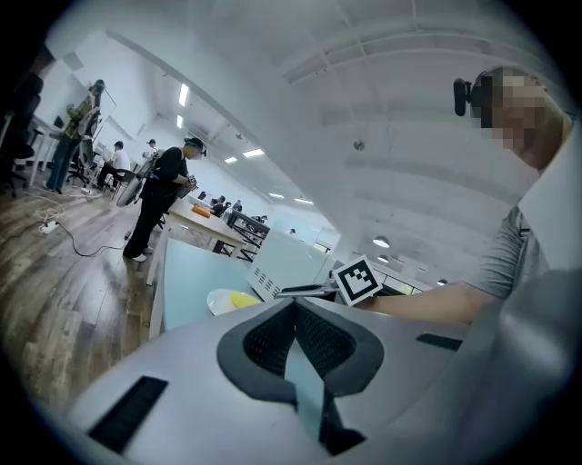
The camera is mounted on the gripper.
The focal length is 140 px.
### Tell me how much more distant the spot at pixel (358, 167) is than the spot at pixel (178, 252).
2.72 m.

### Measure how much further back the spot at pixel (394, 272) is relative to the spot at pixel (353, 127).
3.20 m.

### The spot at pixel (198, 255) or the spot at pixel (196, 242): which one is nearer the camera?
The spot at pixel (198, 255).

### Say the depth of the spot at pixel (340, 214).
4.38 m.

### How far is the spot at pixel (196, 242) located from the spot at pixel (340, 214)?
4.12 m.

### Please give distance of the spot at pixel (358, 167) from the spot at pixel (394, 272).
5.21 m.

